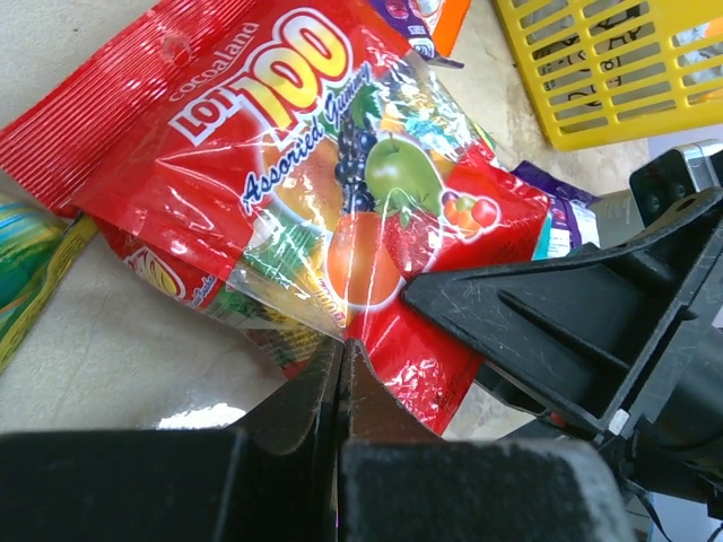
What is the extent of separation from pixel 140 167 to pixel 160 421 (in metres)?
0.107

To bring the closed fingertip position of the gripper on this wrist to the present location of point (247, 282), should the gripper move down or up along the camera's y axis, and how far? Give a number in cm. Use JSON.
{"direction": "up", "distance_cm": 2.2}

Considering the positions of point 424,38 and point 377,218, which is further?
point 424,38

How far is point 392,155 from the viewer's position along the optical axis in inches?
6.18

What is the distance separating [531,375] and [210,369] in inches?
5.21

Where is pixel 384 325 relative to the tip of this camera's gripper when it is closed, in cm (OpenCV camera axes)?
(1.3, -0.7, 0.0)

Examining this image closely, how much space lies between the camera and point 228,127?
0.426 feet

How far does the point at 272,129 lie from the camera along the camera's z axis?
135mm

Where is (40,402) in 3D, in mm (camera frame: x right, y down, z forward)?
(-115, 45, 152)

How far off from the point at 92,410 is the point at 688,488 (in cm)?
48.9

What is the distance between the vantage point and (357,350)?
0.125 meters

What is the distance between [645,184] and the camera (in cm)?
23.4

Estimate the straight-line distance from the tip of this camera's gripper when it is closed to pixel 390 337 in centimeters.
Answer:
1.6

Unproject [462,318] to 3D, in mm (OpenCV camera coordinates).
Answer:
(30, 14, 142)

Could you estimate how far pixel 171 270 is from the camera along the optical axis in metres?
0.128

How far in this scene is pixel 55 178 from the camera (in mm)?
132

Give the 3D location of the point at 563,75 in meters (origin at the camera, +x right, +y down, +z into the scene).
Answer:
(0.166, -0.170, 0.372)

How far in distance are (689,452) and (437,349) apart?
12.0 centimetres

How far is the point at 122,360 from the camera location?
0.170 metres

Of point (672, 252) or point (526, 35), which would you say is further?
point (526, 35)

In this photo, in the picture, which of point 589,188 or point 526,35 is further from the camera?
point 589,188

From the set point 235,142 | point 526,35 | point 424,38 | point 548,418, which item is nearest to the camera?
point 235,142

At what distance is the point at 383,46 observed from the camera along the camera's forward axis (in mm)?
165

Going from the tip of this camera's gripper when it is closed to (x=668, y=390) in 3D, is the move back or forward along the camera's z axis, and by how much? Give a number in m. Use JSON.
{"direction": "back", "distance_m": 0.019}

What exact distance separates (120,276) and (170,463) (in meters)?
0.164

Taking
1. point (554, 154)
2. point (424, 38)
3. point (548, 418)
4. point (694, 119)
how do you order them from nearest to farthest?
point (548, 418) < point (424, 38) < point (694, 119) < point (554, 154)

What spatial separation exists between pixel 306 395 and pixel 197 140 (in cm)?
8.1
